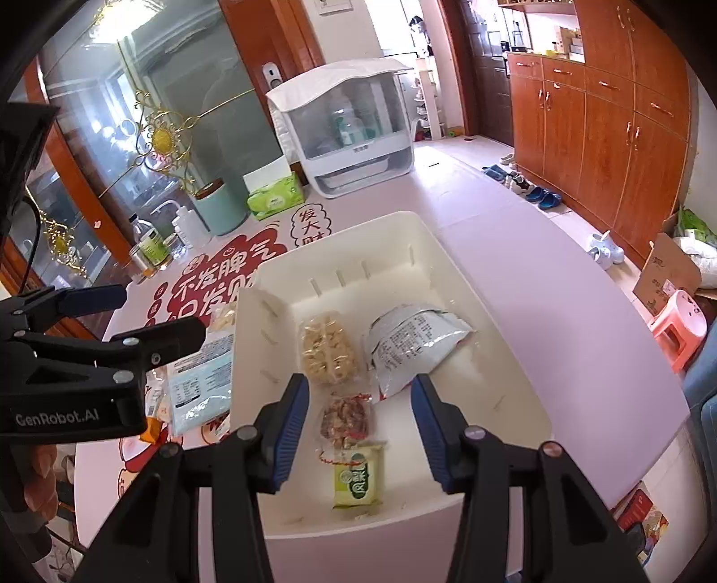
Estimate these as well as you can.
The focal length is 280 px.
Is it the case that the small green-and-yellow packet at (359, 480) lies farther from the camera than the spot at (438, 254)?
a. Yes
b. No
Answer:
b.
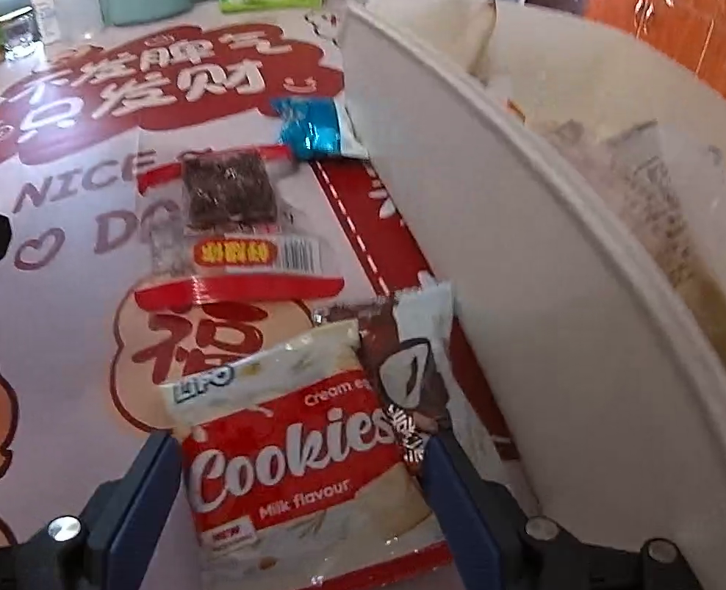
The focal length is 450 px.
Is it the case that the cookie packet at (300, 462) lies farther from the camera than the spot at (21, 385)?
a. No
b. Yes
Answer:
a.
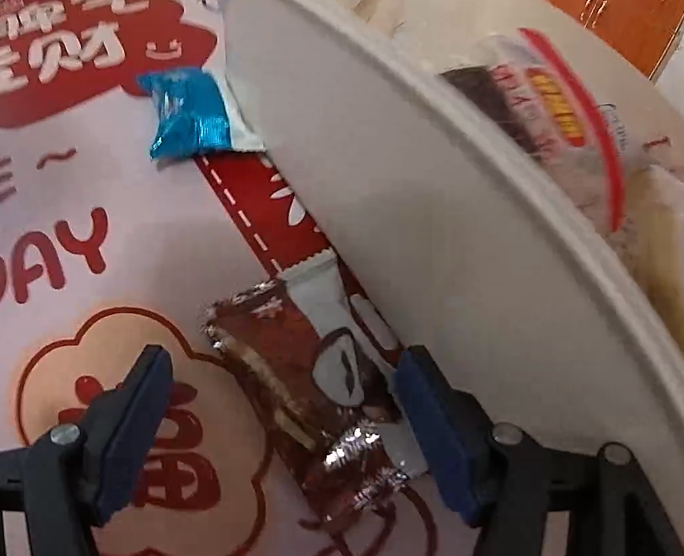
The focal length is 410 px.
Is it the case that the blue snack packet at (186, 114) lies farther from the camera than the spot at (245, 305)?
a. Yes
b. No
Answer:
a.
